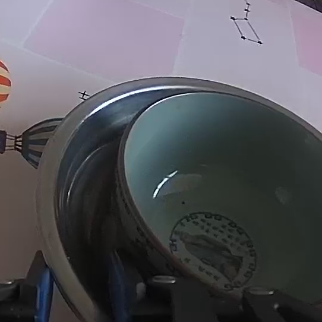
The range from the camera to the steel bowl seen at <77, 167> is seventeen centimetres.
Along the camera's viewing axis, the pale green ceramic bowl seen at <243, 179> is twenty-two centimetres out.
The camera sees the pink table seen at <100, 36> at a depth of thirty centimetres.
